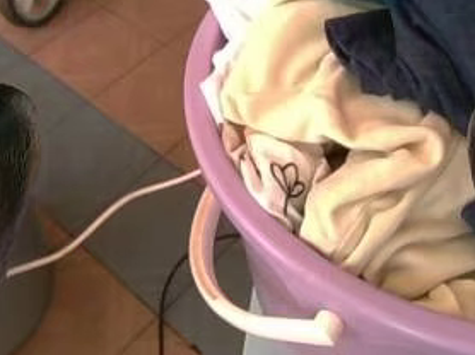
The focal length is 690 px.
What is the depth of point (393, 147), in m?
0.311
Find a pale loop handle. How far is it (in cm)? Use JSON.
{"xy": [320, 330], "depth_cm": 30.0}
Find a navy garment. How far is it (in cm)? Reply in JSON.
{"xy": [450, 43], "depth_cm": 31.1}
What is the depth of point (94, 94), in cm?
119.6
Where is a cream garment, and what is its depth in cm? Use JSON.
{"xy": [381, 217], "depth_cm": 30.7}
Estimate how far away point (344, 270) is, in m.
0.306
